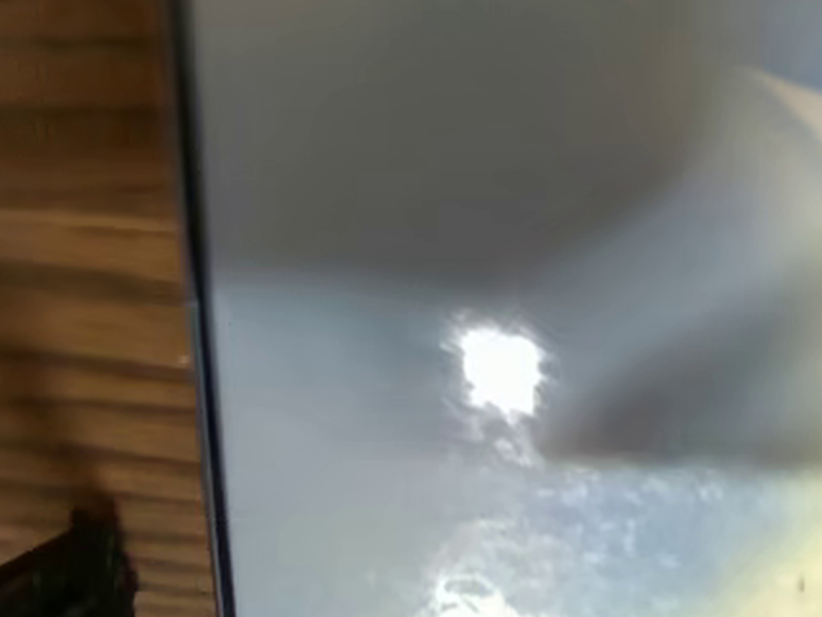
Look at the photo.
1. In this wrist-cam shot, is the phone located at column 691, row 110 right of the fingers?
Yep.
